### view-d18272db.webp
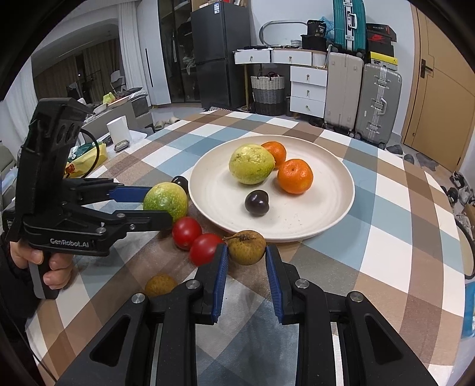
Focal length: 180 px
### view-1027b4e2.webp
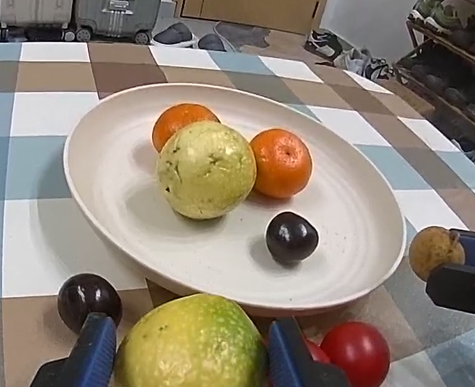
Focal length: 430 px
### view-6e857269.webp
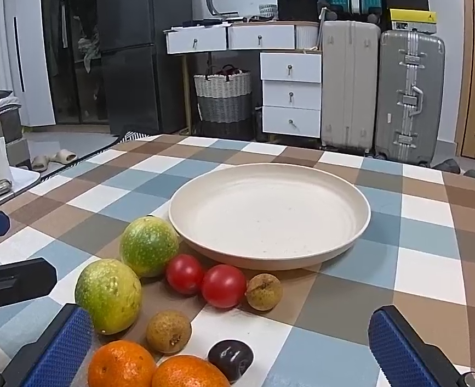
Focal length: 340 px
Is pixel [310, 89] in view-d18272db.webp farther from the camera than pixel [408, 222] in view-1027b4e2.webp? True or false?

True.

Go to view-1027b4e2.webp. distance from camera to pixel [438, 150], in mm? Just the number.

471

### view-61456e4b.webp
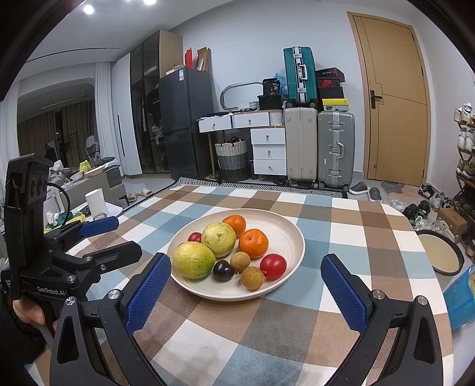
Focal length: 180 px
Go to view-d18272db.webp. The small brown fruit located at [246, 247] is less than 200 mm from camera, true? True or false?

True.

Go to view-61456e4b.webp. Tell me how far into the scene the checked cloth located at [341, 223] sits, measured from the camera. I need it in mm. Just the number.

332

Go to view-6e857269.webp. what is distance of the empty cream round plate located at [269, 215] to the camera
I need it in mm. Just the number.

370

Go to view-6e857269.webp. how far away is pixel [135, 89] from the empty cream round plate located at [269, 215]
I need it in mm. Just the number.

2251

